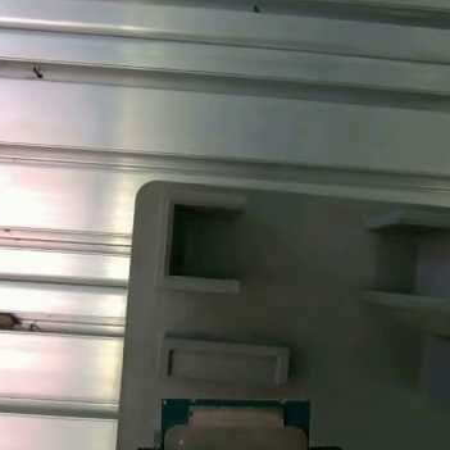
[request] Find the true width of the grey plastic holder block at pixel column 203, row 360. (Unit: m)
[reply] 0.017 meters
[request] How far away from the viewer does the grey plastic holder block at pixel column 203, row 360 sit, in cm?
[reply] 22.6 centimeters
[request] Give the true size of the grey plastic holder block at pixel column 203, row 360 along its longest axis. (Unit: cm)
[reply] 5.6 centimeters
